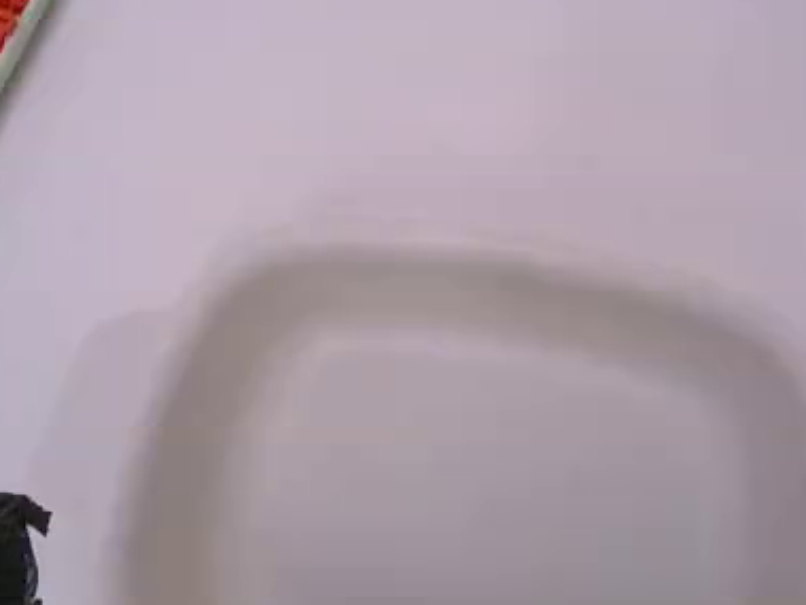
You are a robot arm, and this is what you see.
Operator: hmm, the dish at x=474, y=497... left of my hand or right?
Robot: Right
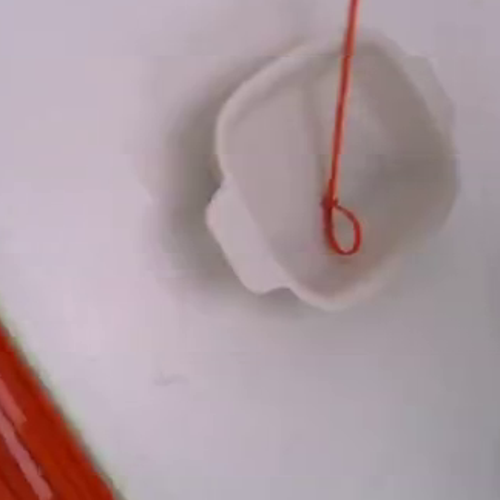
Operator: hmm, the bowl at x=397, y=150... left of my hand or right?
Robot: Right
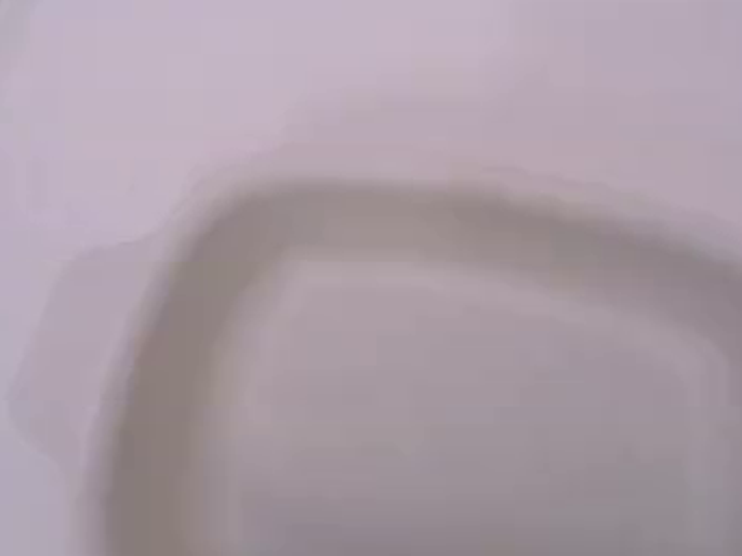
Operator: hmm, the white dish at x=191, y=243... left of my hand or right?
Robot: Left
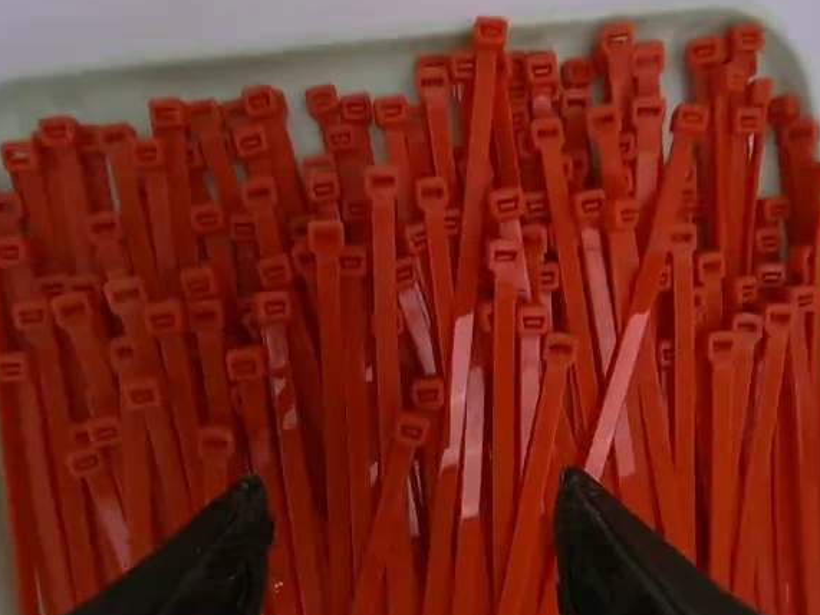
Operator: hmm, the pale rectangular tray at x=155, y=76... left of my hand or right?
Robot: Left
